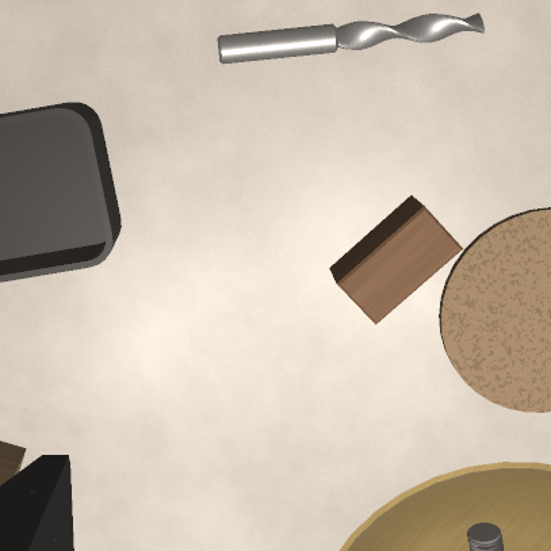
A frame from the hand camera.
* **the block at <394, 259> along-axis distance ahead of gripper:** 236 millimetres
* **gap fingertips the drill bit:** 261 millimetres
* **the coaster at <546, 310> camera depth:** 381 millimetres
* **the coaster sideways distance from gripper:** right: 115 millimetres
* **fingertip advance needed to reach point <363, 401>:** 262 millimetres
